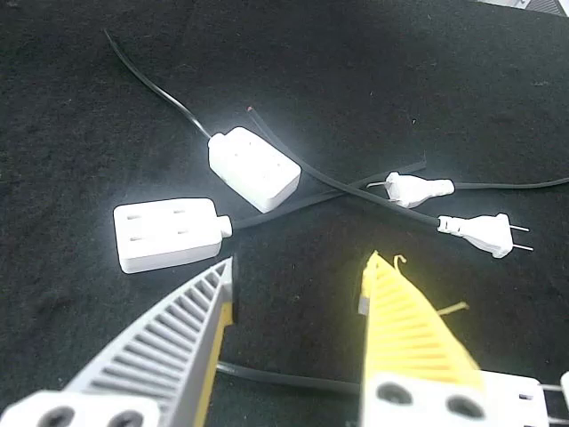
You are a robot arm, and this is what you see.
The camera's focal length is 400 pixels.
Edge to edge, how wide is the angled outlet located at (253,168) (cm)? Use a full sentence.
The physical width of the angled outlet located at (253,168) comes out to 3.3 cm.
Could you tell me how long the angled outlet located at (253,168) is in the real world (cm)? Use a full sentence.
At full length, the angled outlet located at (253,168) measures close to 5.6 cm.
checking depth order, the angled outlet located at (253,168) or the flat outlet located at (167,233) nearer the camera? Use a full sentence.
Of the flat outlet located at (167,233) and the angled outlet located at (253,168), the one nearer the lens is the flat outlet.
